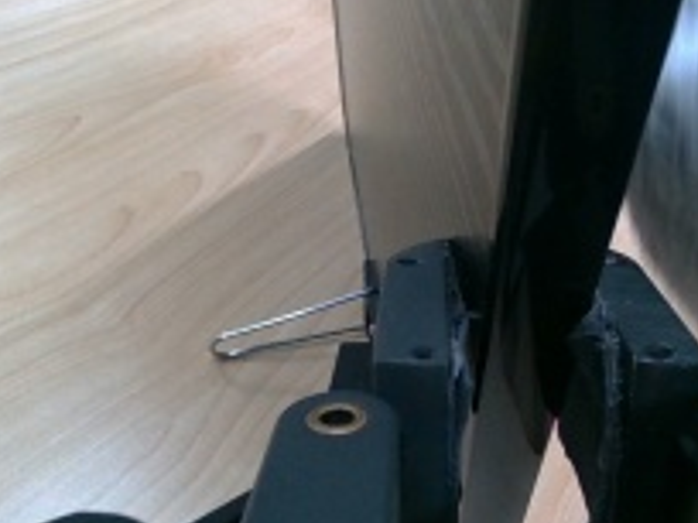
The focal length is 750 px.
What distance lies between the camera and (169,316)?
1.063 ft

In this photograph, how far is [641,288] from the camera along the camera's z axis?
0.093 m

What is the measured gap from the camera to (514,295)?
8.7 cm

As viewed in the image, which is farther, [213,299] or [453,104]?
[213,299]

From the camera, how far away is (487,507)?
12.9 cm

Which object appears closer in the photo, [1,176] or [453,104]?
[453,104]

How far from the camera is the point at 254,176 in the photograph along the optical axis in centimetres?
39.4

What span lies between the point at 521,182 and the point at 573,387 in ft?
0.091

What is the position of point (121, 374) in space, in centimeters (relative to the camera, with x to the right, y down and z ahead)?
(-8.8, 4.5, 30.1)

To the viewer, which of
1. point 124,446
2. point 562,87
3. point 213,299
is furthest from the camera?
point 213,299

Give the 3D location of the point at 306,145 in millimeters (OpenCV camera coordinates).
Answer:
(-22, -64, 420)

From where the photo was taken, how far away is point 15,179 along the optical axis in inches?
13.94

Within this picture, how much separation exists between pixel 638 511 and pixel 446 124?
6.1cm

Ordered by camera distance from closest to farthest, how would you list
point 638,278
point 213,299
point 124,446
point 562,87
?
point 562,87
point 638,278
point 124,446
point 213,299

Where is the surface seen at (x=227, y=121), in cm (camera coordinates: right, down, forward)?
(-6.4, -7.6, 41.6)

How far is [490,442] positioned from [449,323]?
28 mm

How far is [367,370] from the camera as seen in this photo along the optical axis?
0.097 m

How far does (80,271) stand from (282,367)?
0.094 m

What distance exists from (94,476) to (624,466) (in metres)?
0.234

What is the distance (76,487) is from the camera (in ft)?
0.878

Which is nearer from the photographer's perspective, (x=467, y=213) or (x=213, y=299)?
(x=467, y=213)

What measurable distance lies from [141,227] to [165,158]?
49mm

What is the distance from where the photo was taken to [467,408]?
87 millimetres
